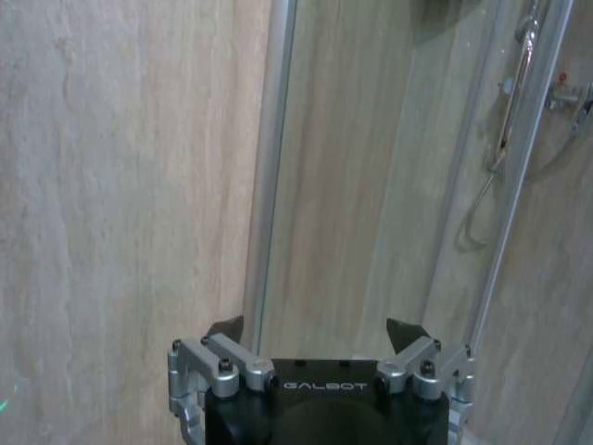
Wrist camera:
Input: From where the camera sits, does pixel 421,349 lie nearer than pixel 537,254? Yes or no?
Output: Yes
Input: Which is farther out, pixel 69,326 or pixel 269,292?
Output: pixel 269,292
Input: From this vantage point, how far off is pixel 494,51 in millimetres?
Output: 428
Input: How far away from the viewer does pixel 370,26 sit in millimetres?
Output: 512
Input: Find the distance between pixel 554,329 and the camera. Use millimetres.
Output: 1067
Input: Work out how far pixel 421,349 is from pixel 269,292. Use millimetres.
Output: 600
